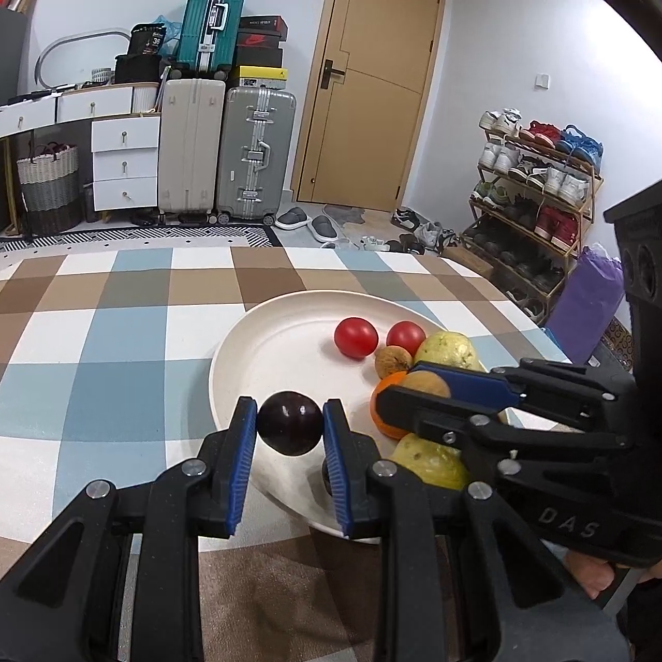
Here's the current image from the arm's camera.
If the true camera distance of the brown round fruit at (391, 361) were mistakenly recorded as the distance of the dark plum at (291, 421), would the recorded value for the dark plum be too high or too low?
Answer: too high
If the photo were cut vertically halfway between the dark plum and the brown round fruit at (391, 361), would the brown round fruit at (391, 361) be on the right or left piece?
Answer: right
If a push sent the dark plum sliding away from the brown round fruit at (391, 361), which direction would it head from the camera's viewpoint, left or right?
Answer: left
